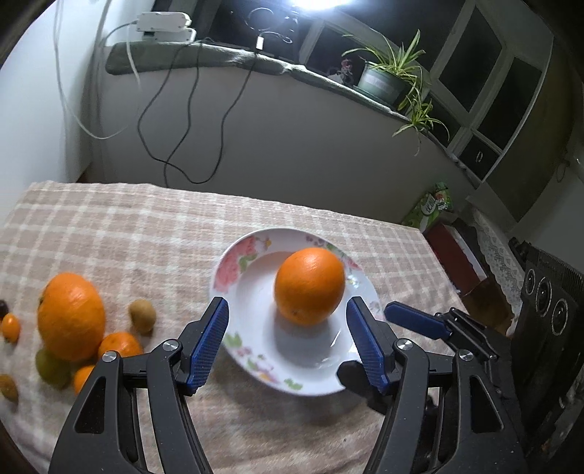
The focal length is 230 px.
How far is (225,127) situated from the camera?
1.525 ft

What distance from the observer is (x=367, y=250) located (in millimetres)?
345

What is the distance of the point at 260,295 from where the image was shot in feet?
0.71

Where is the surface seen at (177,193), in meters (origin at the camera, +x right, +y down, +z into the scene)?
(-0.151, -0.067, 0.277)

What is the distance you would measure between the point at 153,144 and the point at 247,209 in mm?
346

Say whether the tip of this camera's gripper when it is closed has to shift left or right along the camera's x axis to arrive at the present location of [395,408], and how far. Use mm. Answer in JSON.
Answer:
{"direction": "right", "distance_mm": 31}

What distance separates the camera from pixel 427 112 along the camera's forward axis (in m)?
0.41

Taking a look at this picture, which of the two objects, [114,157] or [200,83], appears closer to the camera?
[200,83]

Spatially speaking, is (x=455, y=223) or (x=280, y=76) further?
(x=455, y=223)

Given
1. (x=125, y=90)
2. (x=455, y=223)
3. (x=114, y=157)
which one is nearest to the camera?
(x=125, y=90)

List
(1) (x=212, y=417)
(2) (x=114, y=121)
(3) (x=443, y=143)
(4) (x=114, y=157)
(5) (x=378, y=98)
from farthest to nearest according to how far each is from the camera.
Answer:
(3) (x=443, y=143) > (5) (x=378, y=98) > (4) (x=114, y=157) > (2) (x=114, y=121) > (1) (x=212, y=417)

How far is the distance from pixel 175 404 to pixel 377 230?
16.13 inches

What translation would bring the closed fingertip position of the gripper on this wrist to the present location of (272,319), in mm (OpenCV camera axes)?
(-14, 39, 76)

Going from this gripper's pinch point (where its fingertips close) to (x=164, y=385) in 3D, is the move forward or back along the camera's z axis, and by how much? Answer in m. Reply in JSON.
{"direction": "back", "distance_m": 0.079}

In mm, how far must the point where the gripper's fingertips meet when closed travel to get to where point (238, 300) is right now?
80

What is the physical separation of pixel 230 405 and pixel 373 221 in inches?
15.34

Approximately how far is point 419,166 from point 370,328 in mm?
821

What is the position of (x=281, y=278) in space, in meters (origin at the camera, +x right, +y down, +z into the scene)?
(-0.005, 0.030, 0.184)

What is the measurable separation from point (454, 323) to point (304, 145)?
1.783ft

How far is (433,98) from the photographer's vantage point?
1154mm

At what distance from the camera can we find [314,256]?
0.19 metres

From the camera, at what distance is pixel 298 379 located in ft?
0.51

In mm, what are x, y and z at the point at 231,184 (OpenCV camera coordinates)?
(-160, -166, 613)

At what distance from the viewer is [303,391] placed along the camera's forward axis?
14.4 cm

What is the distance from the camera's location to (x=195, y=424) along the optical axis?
119 millimetres

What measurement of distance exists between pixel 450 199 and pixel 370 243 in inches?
27.13

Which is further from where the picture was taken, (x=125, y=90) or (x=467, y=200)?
(x=467, y=200)
